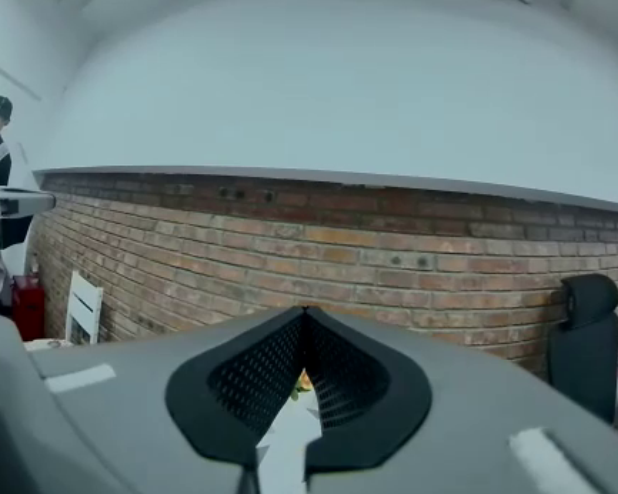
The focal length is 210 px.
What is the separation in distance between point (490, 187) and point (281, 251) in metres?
0.683

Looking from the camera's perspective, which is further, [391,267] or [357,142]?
[391,267]

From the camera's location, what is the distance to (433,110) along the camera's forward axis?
0.520 m

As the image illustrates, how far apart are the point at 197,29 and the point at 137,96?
535 mm

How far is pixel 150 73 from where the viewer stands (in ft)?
2.550

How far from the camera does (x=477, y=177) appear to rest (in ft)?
1.601

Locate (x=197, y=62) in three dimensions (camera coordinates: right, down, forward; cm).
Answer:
(-54.6, -85.3, 71.2)

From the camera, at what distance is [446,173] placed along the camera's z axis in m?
0.506

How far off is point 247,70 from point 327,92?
1.208 ft

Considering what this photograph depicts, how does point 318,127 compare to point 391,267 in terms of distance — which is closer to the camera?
point 318,127

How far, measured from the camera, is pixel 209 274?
75.8 cm

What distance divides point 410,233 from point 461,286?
0.237 m

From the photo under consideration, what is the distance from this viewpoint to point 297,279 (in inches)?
27.55

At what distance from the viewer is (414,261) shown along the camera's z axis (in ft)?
2.091

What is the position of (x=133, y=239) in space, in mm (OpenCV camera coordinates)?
(-818, -2, 849)

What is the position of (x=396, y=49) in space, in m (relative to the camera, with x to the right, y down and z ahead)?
(0.334, -0.715, 0.550)

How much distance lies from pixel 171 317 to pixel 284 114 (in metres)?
0.867

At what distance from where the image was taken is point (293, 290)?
69.9 cm

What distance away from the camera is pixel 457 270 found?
1.999 feet

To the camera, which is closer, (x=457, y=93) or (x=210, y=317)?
(x=457, y=93)

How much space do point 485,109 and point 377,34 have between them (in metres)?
0.511
